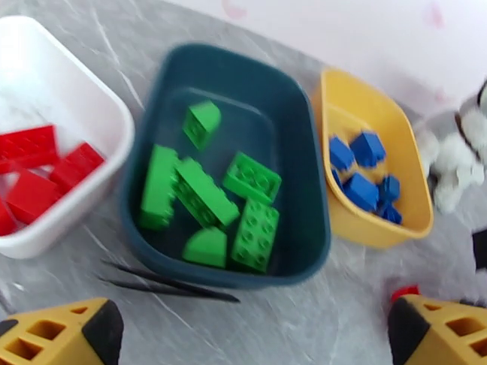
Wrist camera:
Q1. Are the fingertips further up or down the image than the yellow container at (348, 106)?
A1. down

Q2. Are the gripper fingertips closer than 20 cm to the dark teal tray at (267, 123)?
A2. no

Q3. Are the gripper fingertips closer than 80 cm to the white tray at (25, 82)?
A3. yes

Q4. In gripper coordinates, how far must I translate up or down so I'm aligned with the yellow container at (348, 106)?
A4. down by 5.3 cm

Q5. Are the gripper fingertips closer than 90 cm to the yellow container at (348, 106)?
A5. yes

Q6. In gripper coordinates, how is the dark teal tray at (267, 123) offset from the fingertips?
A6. right by 1.0 cm, down by 4.9 cm, forward by 30.3 cm

